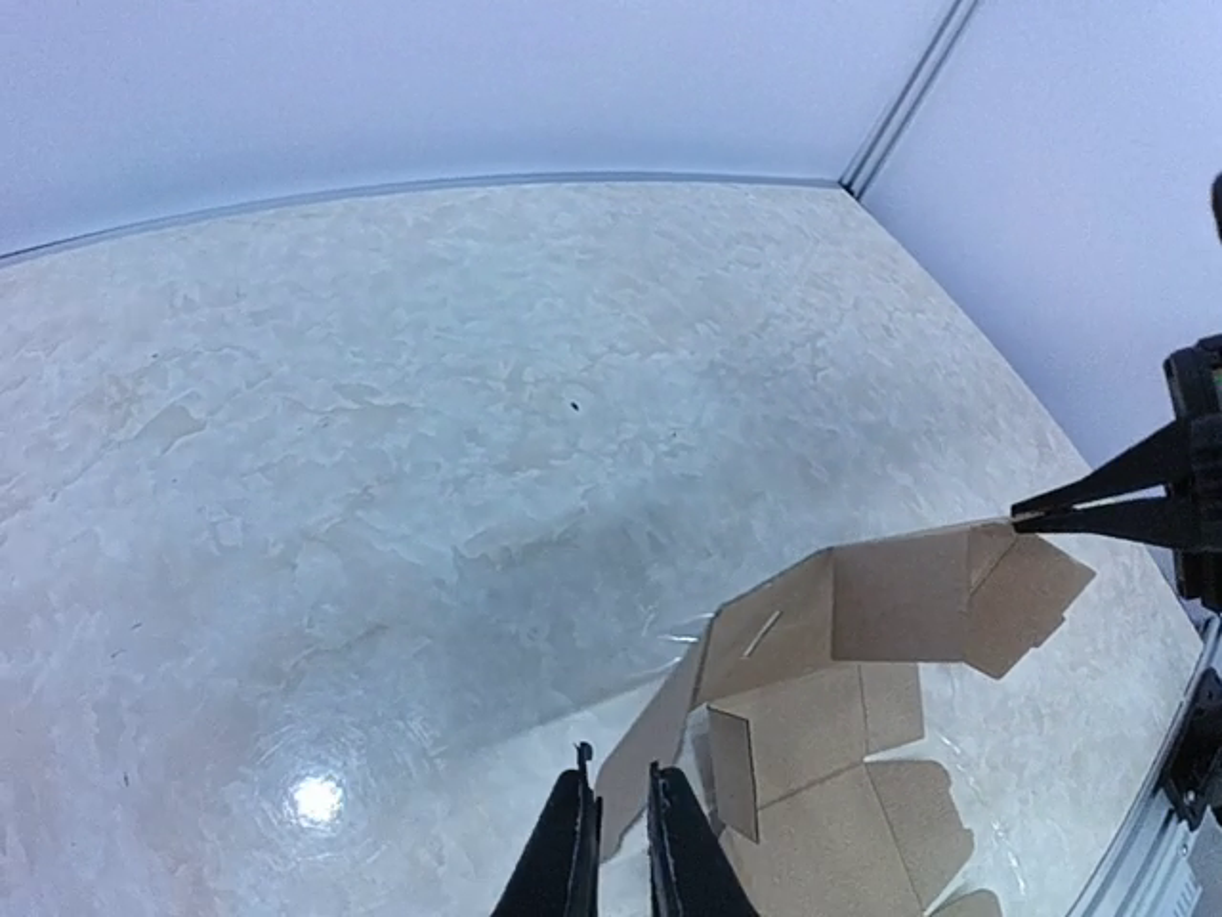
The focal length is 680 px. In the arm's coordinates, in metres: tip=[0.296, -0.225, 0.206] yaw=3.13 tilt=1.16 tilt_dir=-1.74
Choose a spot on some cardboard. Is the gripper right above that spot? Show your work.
Cardboard: at (898, 597)
Going straight down, the gripper lands at: (463, 868)
Offset right in the picture ≈ 0.122 m
Offset up in the picture ≈ 0.077 m
Picture right, in the arm's axes = (cos(yaw), sin(yaw)) = (cos(3.13), sin(3.13)) = (-1.000, 0.012)
Picture up, in the arm's axes = (-sin(yaw), cos(yaw)) = (-0.012, -1.000)
Move = offset right × picture right + offset up × picture up = 0.122 × (-1.000, 0.012) + 0.077 × (-0.012, -1.000) = (-0.123, -0.076) m
Goal = tip + move = (0.296, -0.225) + (-0.123, -0.076) = (0.173, -0.301) m
Length of the move = √((-0.123)² + (-0.076)²) = 0.145 m
Lined up (within 0.02 m)? 0.145 ≥ 0.02, so no
